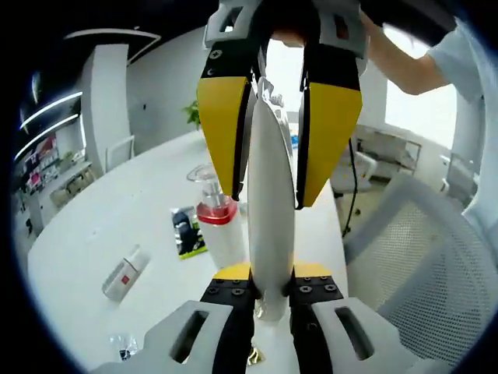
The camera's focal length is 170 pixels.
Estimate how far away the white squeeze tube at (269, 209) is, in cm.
6.7
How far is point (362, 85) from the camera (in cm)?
155.0
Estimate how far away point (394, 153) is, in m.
1.767
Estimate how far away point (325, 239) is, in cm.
28.1
